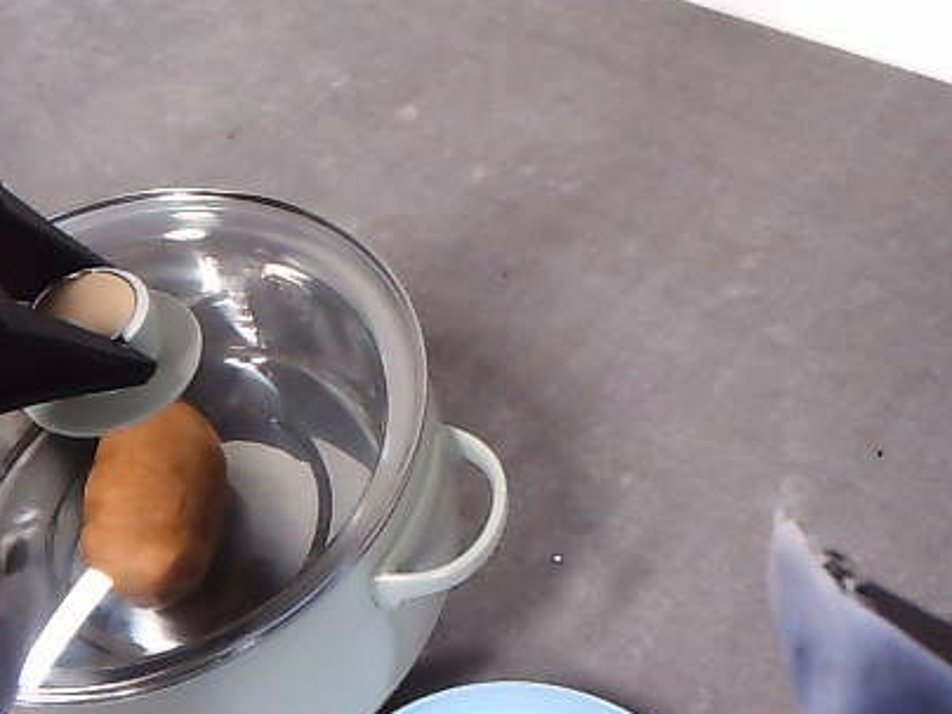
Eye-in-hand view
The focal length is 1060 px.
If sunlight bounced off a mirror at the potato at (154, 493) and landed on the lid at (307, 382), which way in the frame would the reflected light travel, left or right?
right
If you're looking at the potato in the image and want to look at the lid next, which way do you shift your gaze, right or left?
right
